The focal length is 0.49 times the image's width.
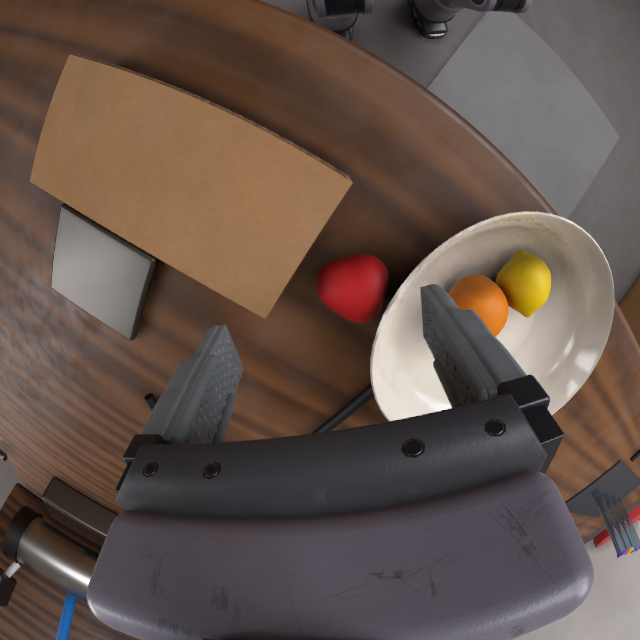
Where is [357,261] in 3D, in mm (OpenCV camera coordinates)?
(25, -39, 206)

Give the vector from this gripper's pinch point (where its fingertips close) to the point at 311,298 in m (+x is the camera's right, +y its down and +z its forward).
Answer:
(-0.010, -0.022, 0.101)

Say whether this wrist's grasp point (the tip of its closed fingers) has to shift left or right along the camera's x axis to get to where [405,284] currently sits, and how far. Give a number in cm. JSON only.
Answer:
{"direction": "right", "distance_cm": 4.9}

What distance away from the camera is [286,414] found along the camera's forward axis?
0.32 m

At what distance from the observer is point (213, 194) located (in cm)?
16.3

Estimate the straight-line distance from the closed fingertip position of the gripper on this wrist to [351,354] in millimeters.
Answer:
132

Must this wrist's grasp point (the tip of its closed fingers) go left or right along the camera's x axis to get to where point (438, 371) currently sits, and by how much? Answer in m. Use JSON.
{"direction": "right", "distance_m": 0.046}

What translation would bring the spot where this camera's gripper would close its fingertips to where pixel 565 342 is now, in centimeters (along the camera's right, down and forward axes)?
(23.2, 1.7, 8.5)

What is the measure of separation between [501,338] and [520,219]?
126 millimetres

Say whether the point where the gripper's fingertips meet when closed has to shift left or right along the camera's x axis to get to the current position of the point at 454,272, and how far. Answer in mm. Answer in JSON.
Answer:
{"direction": "right", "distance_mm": 99}

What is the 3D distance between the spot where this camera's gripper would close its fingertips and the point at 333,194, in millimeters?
74

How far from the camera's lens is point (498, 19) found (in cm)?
56.4

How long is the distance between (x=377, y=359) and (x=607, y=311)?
0.21 metres

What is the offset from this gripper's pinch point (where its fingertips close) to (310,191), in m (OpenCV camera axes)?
(-0.008, -0.075, 0.008)

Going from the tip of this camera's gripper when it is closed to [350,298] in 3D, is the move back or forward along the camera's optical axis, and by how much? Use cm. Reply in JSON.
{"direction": "forward", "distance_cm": 5.1}

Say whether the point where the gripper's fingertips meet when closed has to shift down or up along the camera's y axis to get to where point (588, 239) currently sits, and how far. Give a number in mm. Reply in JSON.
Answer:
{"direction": "up", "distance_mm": 61}

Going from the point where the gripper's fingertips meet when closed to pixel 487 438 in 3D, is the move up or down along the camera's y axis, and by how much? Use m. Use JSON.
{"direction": "down", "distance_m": 0.018}

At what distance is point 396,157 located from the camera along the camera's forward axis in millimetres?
196

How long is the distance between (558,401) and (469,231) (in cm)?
20.8

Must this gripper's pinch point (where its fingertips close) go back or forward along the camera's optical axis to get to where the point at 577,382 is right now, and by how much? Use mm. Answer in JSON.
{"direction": "forward", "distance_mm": 72}
